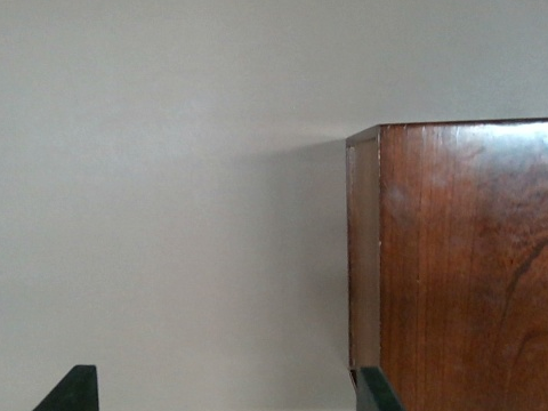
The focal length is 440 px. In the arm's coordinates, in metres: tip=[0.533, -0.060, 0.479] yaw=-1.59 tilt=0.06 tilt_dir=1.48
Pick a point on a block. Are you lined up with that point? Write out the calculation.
Block: pixel (483, 220)
Going straight down, the gripper lands at: (269, 237)
Error right in the picture: about 0.211 m
Error up in the picture: about 0.038 m
Picture right, in the arm's axes = (cos(yaw), sin(yaw)) = (cos(-1.59), sin(-1.59)) = (-0.019, -1.000)
Picture up, in the arm's axes = (-sin(yaw), cos(yaw)) = (1.000, -0.019)
Move = error right * picture right + error up * picture up = 0.211 * (-0.019, -1.000) + 0.038 * (1.000, -0.019) = (0.034, -0.212) m
New position = tip + move = (0.533, -0.060) + (0.034, -0.212) = (0.567, -0.272) m
Distance to move = sqrt(0.034^2 + (-0.212)^2) = 0.215 m
Lined up (within 0.02 m)? 0.215 >= 0.02, so no
